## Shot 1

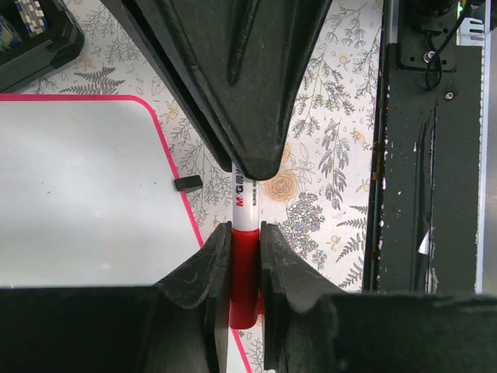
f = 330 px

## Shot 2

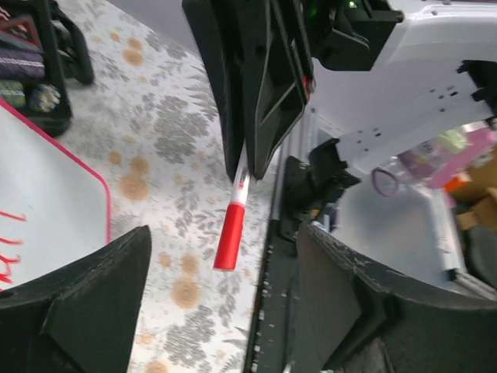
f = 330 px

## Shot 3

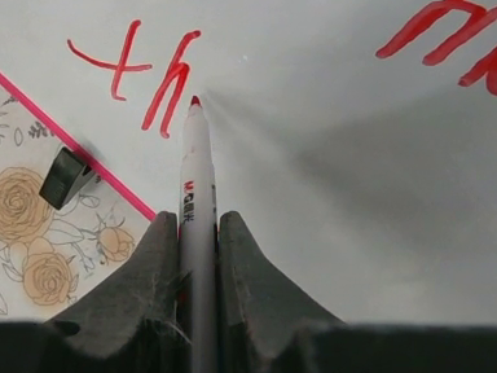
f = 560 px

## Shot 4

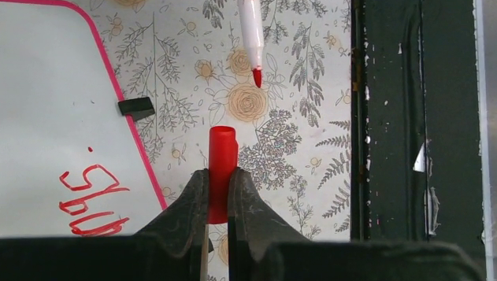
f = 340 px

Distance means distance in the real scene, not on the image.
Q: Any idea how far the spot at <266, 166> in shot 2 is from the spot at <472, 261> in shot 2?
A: I'd say 158.4cm.
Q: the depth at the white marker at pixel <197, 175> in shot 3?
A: Looks like 15.1cm.
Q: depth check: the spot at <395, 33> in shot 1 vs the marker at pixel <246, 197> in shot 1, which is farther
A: The spot at <395, 33> in shot 1.
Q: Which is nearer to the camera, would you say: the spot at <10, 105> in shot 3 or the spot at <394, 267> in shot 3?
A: Pretty sure it's the spot at <394, 267> in shot 3.
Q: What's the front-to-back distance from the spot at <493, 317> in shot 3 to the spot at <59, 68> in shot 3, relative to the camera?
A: Around 5.2cm, I think.
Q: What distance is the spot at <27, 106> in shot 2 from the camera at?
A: 40.6cm from the camera.
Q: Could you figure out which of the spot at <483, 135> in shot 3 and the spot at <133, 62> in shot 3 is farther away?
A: The spot at <133, 62> in shot 3 lies farther out.
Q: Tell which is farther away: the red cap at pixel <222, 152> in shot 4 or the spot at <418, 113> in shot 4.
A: The spot at <418, 113> in shot 4, I'd say.
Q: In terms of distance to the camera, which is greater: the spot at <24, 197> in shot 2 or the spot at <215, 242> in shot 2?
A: The farther one is the spot at <215, 242> in shot 2.
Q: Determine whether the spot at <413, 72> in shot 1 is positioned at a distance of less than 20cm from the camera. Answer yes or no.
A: no
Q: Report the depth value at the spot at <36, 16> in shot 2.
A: Roughly 47.9cm from the viewpoint.
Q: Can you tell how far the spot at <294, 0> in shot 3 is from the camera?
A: It's about 15.6cm away.
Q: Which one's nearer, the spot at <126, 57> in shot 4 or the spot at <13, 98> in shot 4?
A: The nearer one is the spot at <13, 98> in shot 4.
